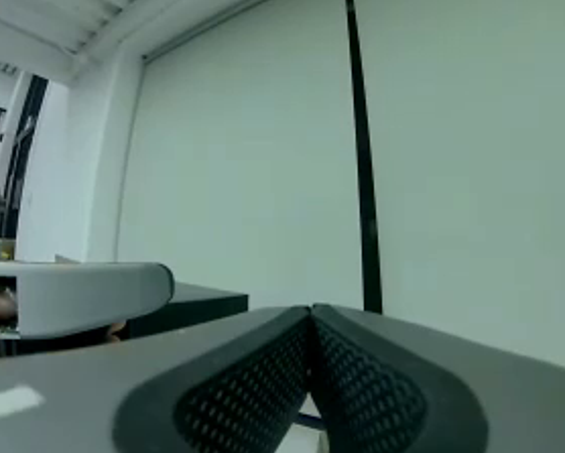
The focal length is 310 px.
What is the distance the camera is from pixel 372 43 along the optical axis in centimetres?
107.7

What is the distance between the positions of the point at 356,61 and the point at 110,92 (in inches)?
70.76

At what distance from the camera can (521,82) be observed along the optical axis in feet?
2.484

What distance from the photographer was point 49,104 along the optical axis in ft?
9.768

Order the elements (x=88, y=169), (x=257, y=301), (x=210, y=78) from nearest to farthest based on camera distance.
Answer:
(x=257, y=301), (x=210, y=78), (x=88, y=169)

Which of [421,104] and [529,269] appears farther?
[421,104]

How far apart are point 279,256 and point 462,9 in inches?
48.36

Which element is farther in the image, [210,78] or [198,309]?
[210,78]

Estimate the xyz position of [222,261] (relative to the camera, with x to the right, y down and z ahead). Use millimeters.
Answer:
(-277, 163, 1446)

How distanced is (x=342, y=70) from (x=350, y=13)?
302 mm

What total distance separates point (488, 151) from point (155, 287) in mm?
992

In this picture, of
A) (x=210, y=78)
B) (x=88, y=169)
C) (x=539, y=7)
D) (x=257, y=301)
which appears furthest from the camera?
(x=88, y=169)

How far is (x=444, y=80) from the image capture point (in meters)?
0.918

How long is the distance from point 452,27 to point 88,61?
2.930m

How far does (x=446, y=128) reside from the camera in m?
0.926

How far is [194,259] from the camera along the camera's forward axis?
1556 mm

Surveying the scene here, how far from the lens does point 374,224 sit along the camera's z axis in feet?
3.576

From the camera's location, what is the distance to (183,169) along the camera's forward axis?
5.434 feet

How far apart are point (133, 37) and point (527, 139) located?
8.090 ft

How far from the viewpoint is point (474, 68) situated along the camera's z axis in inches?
33.40

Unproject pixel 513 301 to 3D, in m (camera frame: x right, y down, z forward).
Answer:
(0.694, 0.264, 0.812)

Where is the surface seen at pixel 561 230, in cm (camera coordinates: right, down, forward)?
(82.1, 5.5, 71.7)

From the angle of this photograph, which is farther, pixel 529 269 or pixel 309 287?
pixel 309 287
